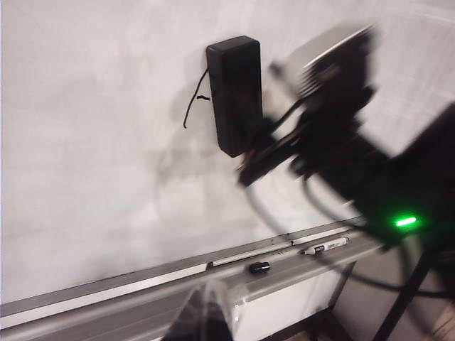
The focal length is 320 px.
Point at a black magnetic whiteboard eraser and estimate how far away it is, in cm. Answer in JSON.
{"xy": [236, 93], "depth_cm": 33.1}
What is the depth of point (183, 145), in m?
0.367
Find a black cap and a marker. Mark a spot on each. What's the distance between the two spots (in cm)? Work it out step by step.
Black cap: pixel (260, 267), depth ≈ 54.0 cm
Marker: pixel (324, 247), depth ≈ 63.6 cm
Offset in the image plane ≈ 13.4 cm
Depth offset = 63.6 − 54.0 = 9.6 cm
Straight-line distance = √(offset in the image plane² + depth offset²) = √(13.4² + 9.6²) = 16.5 cm
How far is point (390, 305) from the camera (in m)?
1.353
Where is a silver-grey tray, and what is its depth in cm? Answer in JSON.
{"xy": [141, 284], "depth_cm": 43.8}
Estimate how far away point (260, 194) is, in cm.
49.1
